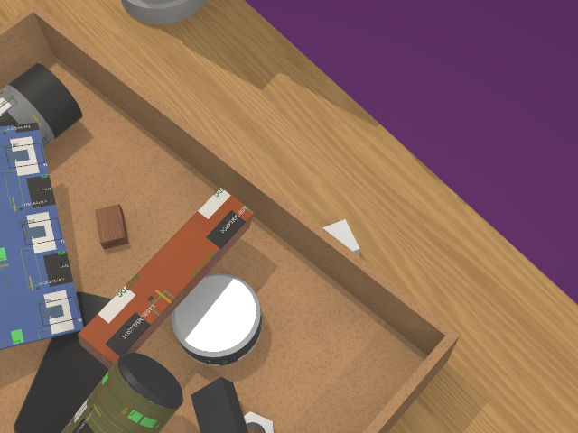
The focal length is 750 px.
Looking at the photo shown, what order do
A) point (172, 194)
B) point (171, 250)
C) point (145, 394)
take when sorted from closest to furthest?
point (145, 394)
point (171, 250)
point (172, 194)

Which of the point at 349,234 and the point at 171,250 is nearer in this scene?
the point at 171,250

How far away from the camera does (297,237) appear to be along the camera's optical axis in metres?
0.75

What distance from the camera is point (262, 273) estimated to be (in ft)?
2.52

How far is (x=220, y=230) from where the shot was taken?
71.1cm

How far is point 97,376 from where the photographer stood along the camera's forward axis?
0.71 metres

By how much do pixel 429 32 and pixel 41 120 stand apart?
1142 millimetres

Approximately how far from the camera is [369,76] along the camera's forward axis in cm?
166.8

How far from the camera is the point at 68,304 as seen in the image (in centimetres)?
72.7

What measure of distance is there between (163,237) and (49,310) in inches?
5.48

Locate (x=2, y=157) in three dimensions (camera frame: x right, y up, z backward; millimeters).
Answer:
(-285, 59, -745)

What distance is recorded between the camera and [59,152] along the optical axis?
848 mm

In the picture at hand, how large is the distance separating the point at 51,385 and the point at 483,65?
1268 mm

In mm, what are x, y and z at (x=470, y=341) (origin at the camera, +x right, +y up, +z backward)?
(176, -121, -728)

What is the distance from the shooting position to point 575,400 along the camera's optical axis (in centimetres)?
69.7

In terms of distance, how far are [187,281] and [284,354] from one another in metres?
0.12

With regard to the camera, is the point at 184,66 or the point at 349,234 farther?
the point at 184,66

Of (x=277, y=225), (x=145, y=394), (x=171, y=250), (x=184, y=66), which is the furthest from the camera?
(x=184, y=66)

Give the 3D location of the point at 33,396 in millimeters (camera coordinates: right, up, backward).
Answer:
(-240, -169, -705)

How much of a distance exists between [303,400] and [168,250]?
18.9 centimetres

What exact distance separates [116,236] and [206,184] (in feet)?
0.37

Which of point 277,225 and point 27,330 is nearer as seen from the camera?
point 27,330

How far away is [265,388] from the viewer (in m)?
0.71
